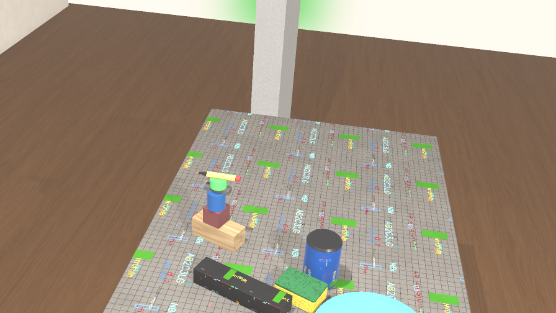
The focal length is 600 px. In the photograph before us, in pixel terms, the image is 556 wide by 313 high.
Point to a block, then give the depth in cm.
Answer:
[221,236], 131.9 cm

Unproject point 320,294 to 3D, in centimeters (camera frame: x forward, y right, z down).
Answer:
(117.7, 8.4, 27.2)

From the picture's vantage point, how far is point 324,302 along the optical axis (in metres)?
1.184

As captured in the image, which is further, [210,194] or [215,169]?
[215,169]

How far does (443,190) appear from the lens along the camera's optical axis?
159.6 centimetres

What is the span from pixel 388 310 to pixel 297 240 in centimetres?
28.1

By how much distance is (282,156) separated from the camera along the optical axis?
1693 millimetres

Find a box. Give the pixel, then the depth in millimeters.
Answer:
[241,287], 1174 millimeters

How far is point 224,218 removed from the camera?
1324 mm

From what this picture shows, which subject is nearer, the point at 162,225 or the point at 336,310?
the point at 336,310

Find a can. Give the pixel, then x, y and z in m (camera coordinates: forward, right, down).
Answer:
(322,256), at (1.185, 0.089, 0.198)

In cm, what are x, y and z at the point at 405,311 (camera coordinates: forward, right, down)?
(118.2, 25.2, 30.6)

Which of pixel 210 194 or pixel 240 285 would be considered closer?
pixel 240 285

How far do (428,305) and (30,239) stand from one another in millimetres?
1902

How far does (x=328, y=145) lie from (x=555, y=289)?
1.388 metres

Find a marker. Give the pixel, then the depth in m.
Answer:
[220, 176], 1.270 m

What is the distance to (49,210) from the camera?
2.730m

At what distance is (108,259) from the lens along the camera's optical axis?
247.5 cm

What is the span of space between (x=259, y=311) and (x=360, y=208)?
1.465 feet

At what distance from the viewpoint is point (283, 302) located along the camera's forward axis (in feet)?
3.763

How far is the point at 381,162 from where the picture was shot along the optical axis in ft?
5.584
